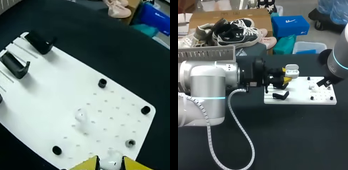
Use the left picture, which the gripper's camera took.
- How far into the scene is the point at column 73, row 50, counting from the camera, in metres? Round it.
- 0.27 metres
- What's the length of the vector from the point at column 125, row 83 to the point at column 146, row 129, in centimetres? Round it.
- 9 centimetres
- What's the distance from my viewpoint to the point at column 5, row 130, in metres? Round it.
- 0.18 metres
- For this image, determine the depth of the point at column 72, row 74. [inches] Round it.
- 9 inches
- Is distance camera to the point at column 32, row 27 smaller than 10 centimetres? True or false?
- false
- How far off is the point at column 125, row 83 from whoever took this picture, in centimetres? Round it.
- 25 centimetres
